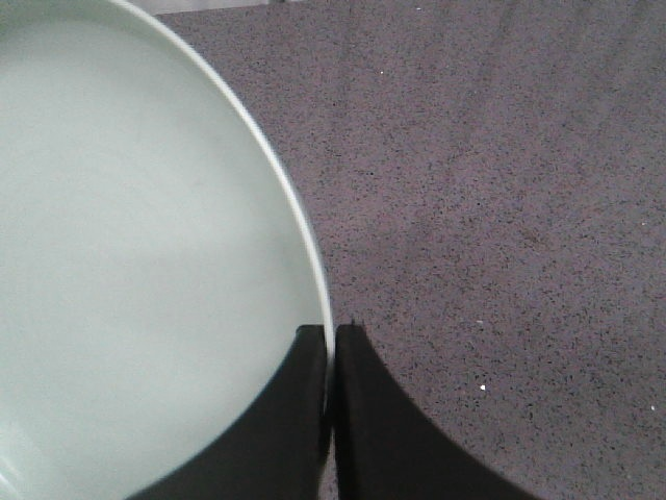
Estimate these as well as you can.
**Question:** How much distance lies between the spot at x=225, y=194 and the spot at x=178, y=483, point to point?
a: 6 in
b: 3 in
c: 10 in
**Answer:** b

**Question:** Which is nearer in depth, the spot at x=67, y=93 or the spot at x=263, y=445?
a: the spot at x=67, y=93
b: the spot at x=263, y=445
**Answer:** b

**Question:** Figure out whether the spot at x=462, y=210 or the spot at x=178, y=483 is nearer the camera.
a: the spot at x=462, y=210
b: the spot at x=178, y=483
**Answer:** b

**Question:** Straight-line distance, the spot at x=84, y=332 to the spot at x=67, y=93?
a: 3 in
b: 2 in
**Answer:** a

**Question:** The spot at x=84, y=332 or the spot at x=580, y=143, farther from camera?
a: the spot at x=580, y=143
b: the spot at x=84, y=332
**Answer:** a

**Question:** Check: the spot at x=225, y=194 nearer than 2 in to camera?
a: No
b: Yes
**Answer:** a

